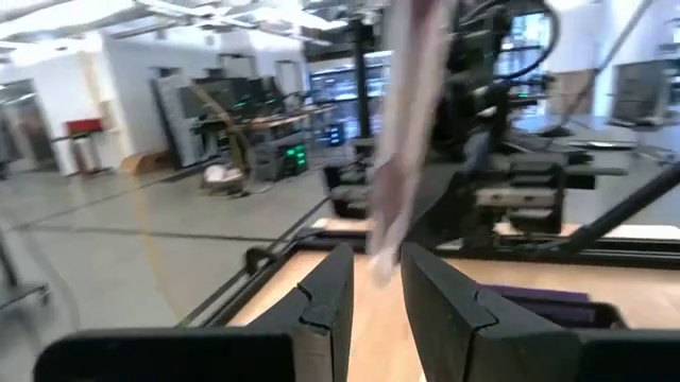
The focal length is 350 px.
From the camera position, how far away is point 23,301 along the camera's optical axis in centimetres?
228.1

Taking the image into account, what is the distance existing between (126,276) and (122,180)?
374.0cm

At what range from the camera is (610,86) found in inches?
160.15

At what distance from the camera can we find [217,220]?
3.501m

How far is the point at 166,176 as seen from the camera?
18.714ft

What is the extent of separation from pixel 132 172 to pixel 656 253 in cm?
685.6

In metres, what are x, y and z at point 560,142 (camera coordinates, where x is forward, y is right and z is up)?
(1.177, 0.751, 0.178)

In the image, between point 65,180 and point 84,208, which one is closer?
point 84,208

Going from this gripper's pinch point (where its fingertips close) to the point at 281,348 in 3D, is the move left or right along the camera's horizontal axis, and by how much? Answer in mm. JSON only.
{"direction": "left", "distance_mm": 17}

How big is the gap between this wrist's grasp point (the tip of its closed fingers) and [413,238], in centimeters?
11.5

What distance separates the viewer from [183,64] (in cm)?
560.1

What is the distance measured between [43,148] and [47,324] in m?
4.993

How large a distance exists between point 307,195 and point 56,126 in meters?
4.638

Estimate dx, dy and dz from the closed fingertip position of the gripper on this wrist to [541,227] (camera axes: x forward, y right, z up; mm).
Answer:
(128, 128, -4)

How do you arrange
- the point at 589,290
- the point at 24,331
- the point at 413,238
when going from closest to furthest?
1. the point at 413,238
2. the point at 589,290
3. the point at 24,331

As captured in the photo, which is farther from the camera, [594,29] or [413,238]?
[594,29]

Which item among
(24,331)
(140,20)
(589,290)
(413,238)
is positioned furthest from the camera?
(140,20)

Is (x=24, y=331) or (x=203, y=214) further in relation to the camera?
(x=203, y=214)

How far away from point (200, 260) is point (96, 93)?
4.571 m

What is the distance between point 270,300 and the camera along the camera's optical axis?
1.814 feet

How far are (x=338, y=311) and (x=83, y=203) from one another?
5691 mm

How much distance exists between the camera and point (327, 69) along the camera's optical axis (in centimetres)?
558.1

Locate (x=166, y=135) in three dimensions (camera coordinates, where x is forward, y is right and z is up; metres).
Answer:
(5.617, -2.895, 0.969)

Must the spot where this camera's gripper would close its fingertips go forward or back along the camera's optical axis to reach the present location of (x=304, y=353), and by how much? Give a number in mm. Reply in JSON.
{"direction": "back", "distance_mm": 70}

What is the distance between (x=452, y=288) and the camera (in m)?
0.074

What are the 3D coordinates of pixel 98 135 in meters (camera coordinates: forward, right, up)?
(5.652, -4.055, 0.980)

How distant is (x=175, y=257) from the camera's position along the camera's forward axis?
2.741m
